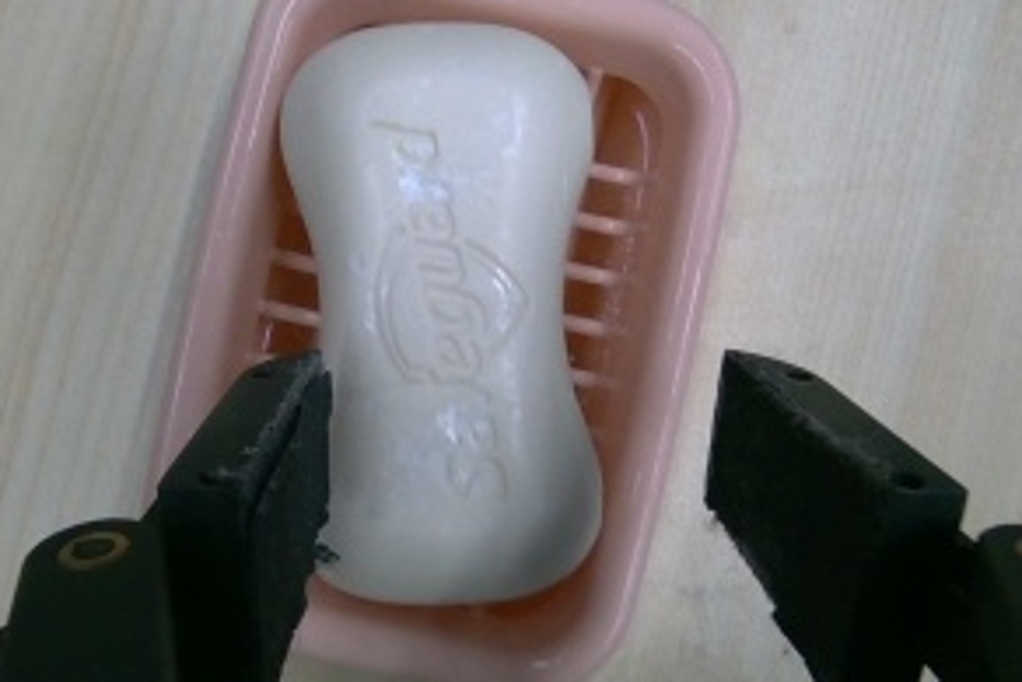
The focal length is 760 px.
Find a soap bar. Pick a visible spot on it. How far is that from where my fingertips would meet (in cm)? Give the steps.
Where the fingertips would meet: pixel (520, 411), depth ≈ 11.4 cm
Soap bar: pixel (435, 124), depth ≈ 11.1 cm
Forward = object depth - fingertip depth = 11.1 - 11.4 = -0.3 cm
Right of the fingertips ≈ -1.2 cm
Down from the fingertips ≈ -4.2 cm
Total distance = √(forward² + right² + down²) = √((-0.3)² + (-1.2)² + (-4.2)²) = 4.4 cm
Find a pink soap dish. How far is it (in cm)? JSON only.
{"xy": [512, 648], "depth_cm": 12.7}
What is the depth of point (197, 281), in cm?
12.8
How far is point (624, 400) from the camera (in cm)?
13.1
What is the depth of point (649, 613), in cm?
15.9
